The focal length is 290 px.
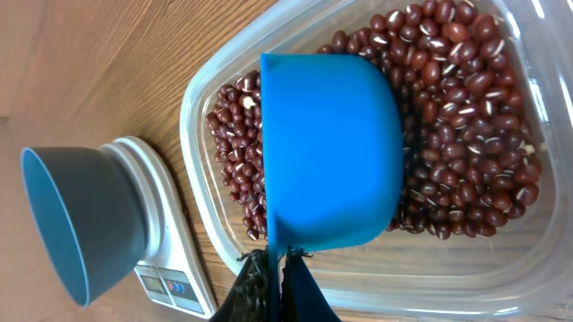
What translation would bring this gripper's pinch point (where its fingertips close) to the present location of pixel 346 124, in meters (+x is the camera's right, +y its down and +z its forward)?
(0.021, -0.046, 0.002)

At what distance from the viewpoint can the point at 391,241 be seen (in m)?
0.17

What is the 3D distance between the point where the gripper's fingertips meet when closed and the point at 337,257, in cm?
11.8

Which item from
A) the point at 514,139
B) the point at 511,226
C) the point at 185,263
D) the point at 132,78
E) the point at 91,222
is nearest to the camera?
the point at 514,139

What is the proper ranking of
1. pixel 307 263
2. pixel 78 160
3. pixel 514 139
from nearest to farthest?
1. pixel 514 139
2. pixel 307 263
3. pixel 78 160

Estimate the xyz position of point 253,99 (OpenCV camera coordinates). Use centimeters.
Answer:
(-1.4, -2.8, 13.5)

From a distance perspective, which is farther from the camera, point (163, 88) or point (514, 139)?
point (163, 88)

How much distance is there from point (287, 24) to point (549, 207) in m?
0.13

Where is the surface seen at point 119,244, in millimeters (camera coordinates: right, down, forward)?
(-153, 79, 267)

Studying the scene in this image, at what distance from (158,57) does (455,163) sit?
0.28 meters

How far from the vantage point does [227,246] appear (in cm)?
16.0

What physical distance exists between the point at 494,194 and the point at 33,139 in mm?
936

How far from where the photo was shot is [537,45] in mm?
114

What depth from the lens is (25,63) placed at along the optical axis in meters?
0.61

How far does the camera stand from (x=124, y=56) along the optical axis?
13.08 inches

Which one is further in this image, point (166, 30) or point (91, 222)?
point (166, 30)

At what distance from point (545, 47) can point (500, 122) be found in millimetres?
45

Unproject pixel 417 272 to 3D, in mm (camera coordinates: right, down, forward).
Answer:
(78, 66, 168)

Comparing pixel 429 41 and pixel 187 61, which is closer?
pixel 429 41

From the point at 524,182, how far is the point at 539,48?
0.189 feet

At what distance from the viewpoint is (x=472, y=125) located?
10.3 centimetres

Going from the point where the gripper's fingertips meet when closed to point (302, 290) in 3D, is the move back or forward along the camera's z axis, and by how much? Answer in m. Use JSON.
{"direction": "back", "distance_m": 0.029}

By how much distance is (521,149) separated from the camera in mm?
97

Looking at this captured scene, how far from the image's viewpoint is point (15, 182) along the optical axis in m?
0.89

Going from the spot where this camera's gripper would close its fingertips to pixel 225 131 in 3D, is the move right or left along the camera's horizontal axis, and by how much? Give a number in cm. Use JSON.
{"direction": "left", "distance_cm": 3.0}

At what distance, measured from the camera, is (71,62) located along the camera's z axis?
443 millimetres

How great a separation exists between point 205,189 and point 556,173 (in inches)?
6.42
